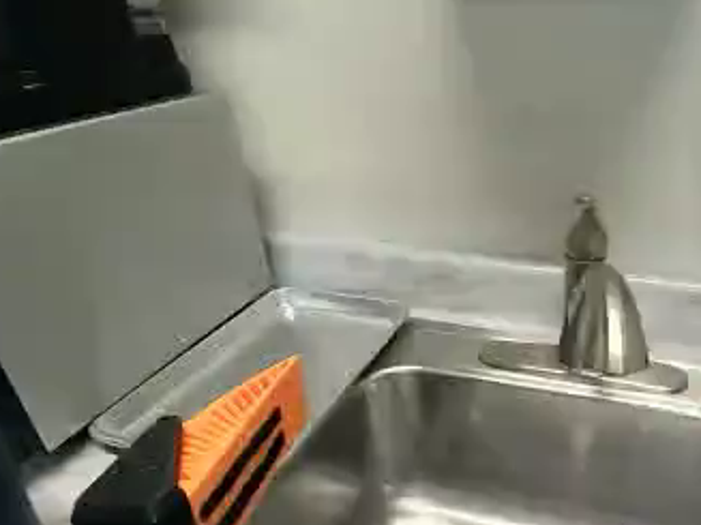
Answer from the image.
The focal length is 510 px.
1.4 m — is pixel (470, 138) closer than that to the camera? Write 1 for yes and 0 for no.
1
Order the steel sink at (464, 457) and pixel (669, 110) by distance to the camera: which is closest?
pixel (669, 110)
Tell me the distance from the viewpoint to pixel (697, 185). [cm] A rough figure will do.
53 cm
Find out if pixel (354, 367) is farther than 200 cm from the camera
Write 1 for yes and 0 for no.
0
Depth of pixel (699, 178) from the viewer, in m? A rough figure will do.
0.52 m
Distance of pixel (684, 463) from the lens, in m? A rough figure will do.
0.52 m
